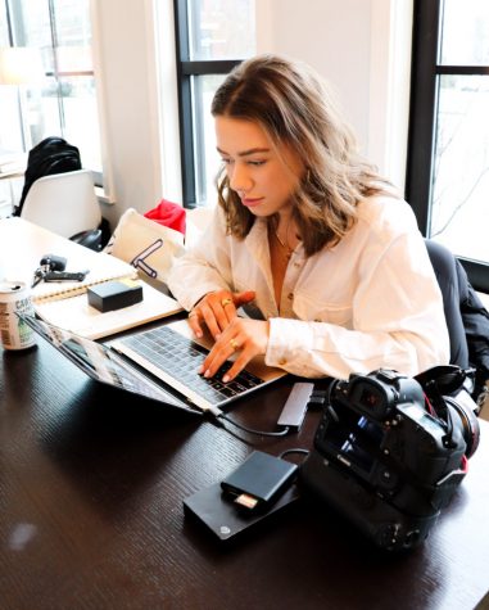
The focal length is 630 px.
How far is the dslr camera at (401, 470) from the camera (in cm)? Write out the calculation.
Edge pixels: (391, 371), (393, 552)
Real span ≈ 19.8 cm
Apparent span = sqrt((393 - 391)^2 + (552 - 371)^2) = 181 px
Distance from the camera = focal length * real span / apparent span = 630 * 19.8 / 181 = 68.9 cm
